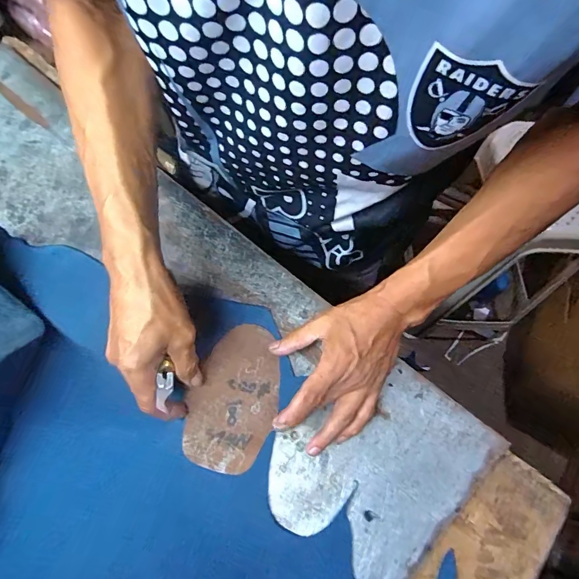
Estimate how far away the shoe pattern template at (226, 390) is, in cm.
38.0
